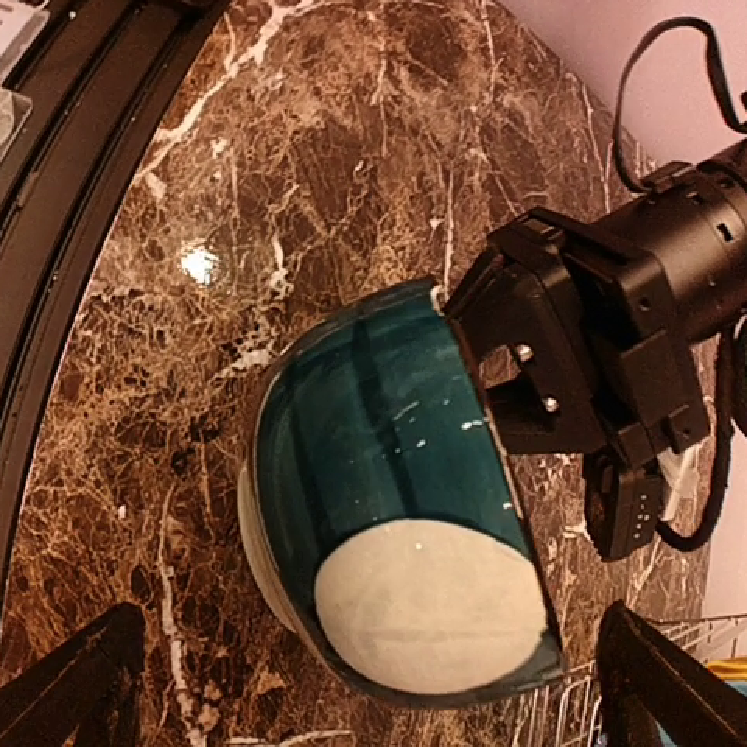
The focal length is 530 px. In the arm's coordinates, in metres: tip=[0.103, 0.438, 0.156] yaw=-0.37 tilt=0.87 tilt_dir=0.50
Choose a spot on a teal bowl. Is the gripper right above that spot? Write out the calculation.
Teal bowl: pixel (389, 543)
Spot straight below the gripper: (371, 645)
Offset right in the image ≈ -0.004 m
Offset up in the image ≈ 0.022 m
Image right, in the arm's axes = (cos(yaw), sin(yaw)) = (cos(-0.37), sin(-0.37)) = (0.932, -0.362)
Image up, in the arm's axes = (-sin(yaw), cos(yaw)) = (0.362, 0.932)
Move = offset right × image right + offset up × image up = -0.004 × (0.932, -0.362) + 0.022 × (0.362, 0.932) = (0.004, 0.022) m
Target = tip + move = (0.103, 0.438) + (0.004, 0.022) = (0.107, 0.460) m
Length of the move = √(0.004² + 0.022²) = 0.022 m
Lined up (within 0.02 m)? 0.022 ≥ 0.02, so no
